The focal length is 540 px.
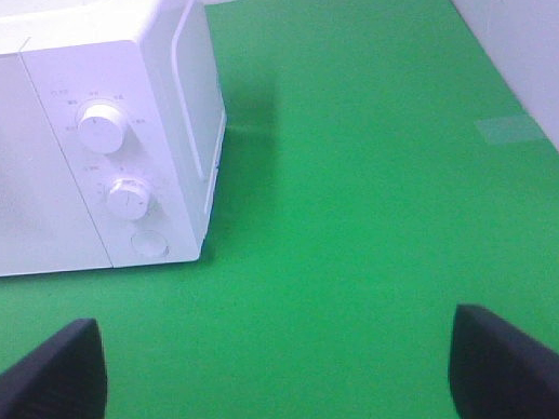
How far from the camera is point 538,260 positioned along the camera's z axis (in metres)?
0.547

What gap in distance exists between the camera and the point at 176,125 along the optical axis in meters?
0.496

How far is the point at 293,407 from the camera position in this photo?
17.12 inches

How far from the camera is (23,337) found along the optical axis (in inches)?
3.73

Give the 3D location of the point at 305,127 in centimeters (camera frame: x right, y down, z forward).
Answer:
(3.7, -11.6, 76.7)

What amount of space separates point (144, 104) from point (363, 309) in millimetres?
270

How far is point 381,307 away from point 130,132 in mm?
277

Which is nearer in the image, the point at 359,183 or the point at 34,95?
the point at 34,95

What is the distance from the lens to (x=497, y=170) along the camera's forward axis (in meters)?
0.666

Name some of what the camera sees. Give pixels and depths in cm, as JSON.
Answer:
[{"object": "white wall", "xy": [536, 67], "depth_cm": 68.6}]

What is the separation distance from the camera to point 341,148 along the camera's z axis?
2.368 ft

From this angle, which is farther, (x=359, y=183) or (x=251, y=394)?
(x=359, y=183)

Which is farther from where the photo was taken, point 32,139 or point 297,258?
point 297,258

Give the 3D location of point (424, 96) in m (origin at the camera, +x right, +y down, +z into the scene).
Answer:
(0.216, -0.169, 0.815)

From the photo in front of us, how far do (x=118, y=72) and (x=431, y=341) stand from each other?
0.345m

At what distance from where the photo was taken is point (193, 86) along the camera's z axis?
57.5 centimetres

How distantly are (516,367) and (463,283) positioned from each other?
1.488ft

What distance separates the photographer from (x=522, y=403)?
0.307ft
